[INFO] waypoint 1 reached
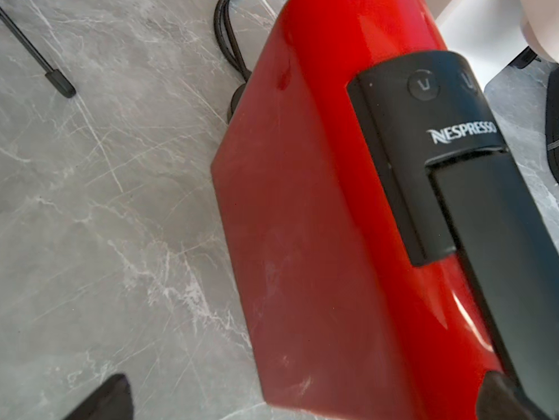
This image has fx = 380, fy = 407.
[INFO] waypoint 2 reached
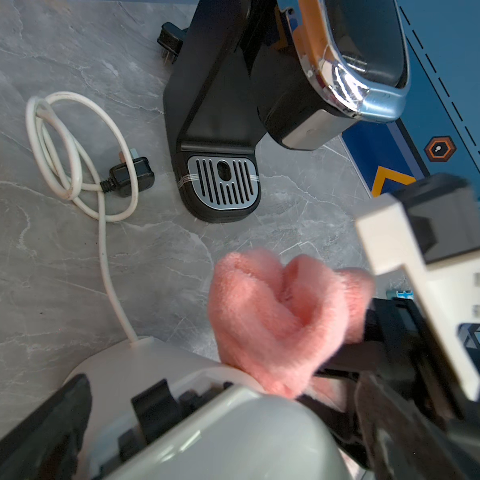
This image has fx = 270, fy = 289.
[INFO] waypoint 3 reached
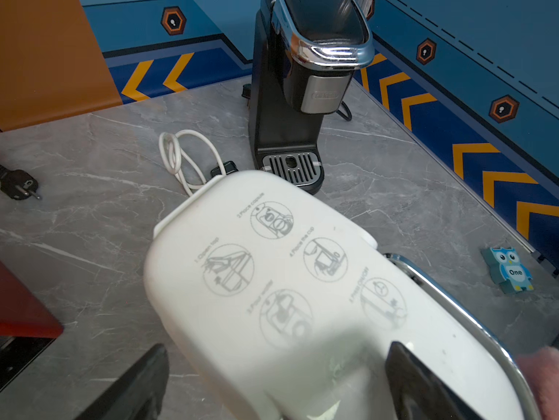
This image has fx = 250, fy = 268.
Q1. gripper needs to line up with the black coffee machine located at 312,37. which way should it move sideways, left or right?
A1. Right

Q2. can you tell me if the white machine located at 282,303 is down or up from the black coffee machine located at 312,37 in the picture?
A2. Down

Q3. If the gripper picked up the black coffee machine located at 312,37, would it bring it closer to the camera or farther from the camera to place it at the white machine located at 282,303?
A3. Closer

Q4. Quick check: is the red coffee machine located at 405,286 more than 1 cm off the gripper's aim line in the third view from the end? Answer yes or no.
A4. Yes

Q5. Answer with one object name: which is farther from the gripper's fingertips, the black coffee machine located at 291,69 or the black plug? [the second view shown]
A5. The black plug

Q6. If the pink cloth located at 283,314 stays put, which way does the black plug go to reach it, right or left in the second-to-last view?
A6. Right

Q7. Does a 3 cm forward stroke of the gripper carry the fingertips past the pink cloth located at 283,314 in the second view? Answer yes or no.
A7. No

